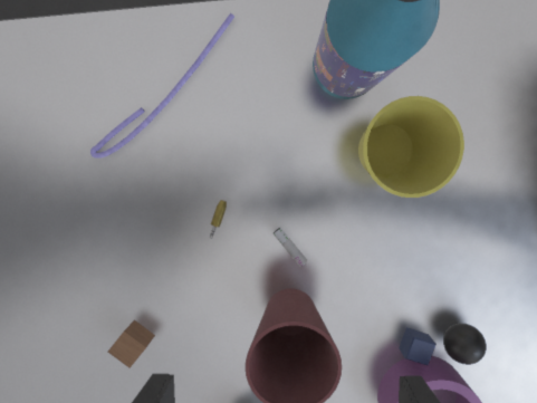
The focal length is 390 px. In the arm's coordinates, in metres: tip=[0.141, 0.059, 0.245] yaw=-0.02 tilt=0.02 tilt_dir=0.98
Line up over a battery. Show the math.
Battery: pixel (289, 247)
Spot straight below the gripper: (284, 247)
Offset right in the picture ≈ 0.006 m
Offset up in the picture ≈ 0.003 m
Picture right, in the arm's axes = (cos(yaw), sin(yaw)) = (cos(-0.02), sin(-0.02)) = (1.000, -0.020)
Picture up, in the arm's axes = (-sin(yaw), cos(yaw)) = (0.020, 1.000)
Move = offset right * picture right + offset up * picture up = 0.006 * (1.000, -0.020) + 0.003 * (0.020, 1.000) = (0.006, 0.003) m
Goal = tip + move = (0.141, 0.059) + (0.006, 0.003) = (0.147, 0.062) m
Length of the move = sqrt(0.006^2 + 0.003^2) = 0.007 m
Lined up already (within 0.02 m)? 0.007 < 0.02, so yes
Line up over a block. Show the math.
Block: pixel (416, 346)
Spot straight below the gripper: (284, 247)
Offset right in the picture ≈ 0.132 m
Offset up in the picture ≈ -0.095 m
Picture right, in the arm's axes = (cos(yaw), sin(yaw)) = (cos(-0.02), sin(-0.02)) = (1.000, -0.020)
Picture up, in the arm's axes = (-sin(yaw), cos(yaw)) = (0.020, 1.000)
Move = offset right * picture right + offset up * picture up = 0.132 * (1.000, -0.020) + (-0.095) * (0.020, 1.000) = (0.130, -0.098) m
Goal = tip + move = (0.141, 0.059) + (0.130, -0.098) = (0.271, -0.039) m
Length of the move = sqrt(0.130^2 + (-0.098)^2) = 0.163 m
Lined up already (within 0.02 m)? 0.163 >= 0.02, so no
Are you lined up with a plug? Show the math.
Plug: pixel (218, 217)
Spot straight below the gripper: (284, 247)
Offset right in the picture ≈ -0.066 m
Offset up in the picture ≈ 0.033 m
Picture right, in the arm's axes = (cos(yaw), sin(yaw)) = (cos(-0.02), sin(-0.02)) = (1.000, -0.020)
Picture up, in the arm's axes = (-sin(yaw), cos(yaw)) = (0.020, 1.000)
Move = offset right * picture right + offset up * picture up = -0.066 * (1.000, -0.020) + 0.033 * (0.020, 1.000) = (-0.065, 0.034) m
Goal = tip + move = (0.141, 0.059) + (-0.065, 0.034) = (0.076, 0.093) m
Length of the move = sqrt((-0.065)^2 + 0.034^2) = 0.073 m
Lined up (within 0.02 m)? 0.073 >= 0.02, so no
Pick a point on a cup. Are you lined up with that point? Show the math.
Cup: pixel (293, 355)
Spot straight below the gripper: (284, 247)
Offset right in the picture ≈ 0.008 m
Offset up in the picture ≈ -0.097 m
Picture right, in the arm's axes = (cos(yaw), sin(yaw)) = (cos(-0.02), sin(-0.02)) = (1.000, -0.020)
Picture up, in the arm's axes = (-sin(yaw), cos(yaw)) = (0.020, 1.000)
Move = offset right * picture right + offset up * picture up = 0.008 * (1.000, -0.020) + (-0.097) * (0.020, 1.000) = (0.006, -0.097) m
Goal = tip + move = (0.141, 0.059) + (0.006, -0.097) = (0.147, -0.038) m
Length of the move = sqrt(0.006^2 + (-0.097)^2) = 0.097 m
Lined up (within 0.02 m)? 0.097 >= 0.02, so no
